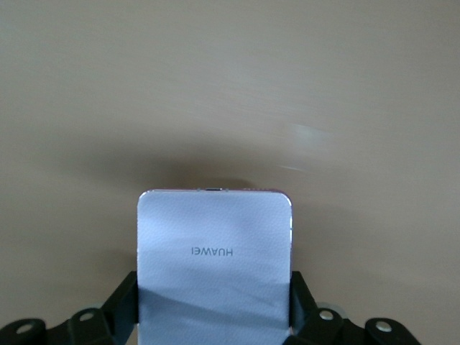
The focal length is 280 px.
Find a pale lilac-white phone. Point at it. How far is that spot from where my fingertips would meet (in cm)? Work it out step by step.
Where the fingertips would meet: at (214, 280), depth ≈ 16.4 cm
Pale lilac-white phone: at (214, 247), depth ≈ 12.7 cm
Ahead = object depth - fingertip depth = 12.7 - 16.4 = -3.7 cm
Right of the fingertips ≈ 0.2 cm
Down from the fingertips ≈ -2.9 cm
Total distance = √(ahead² + right² + down²) = √((-3.7)² + 0.2² + (-2.9)²) = 4.7 cm
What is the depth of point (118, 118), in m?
0.184
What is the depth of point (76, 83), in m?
0.180
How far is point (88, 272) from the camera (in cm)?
20.1
